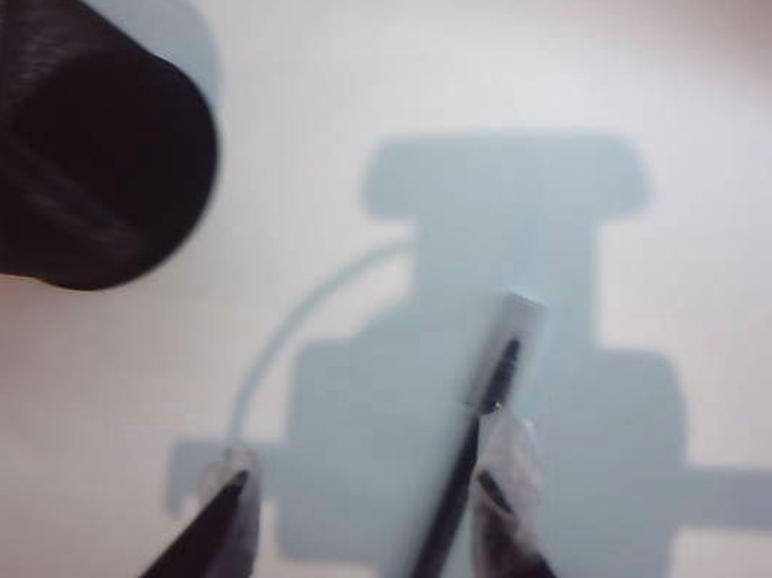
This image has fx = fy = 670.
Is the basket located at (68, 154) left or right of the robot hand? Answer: Left.
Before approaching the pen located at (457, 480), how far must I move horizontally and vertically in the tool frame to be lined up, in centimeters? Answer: Right 1.6 cm, down 8.1 cm.
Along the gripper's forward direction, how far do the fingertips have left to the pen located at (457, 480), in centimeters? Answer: 6.3 cm.
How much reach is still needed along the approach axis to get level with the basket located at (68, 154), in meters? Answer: 0.082 m.
